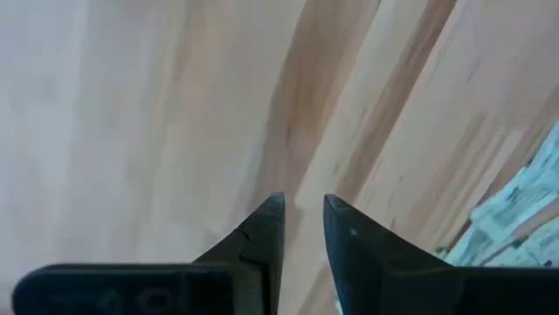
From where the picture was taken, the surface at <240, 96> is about 19.7 centimetres away.
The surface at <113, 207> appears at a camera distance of 22.8 centimetres.
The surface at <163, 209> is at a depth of 22.7 centimetres.
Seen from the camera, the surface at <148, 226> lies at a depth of 23.2 centimetres.
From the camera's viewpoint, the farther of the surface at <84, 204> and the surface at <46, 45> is the surface at <84, 204>.
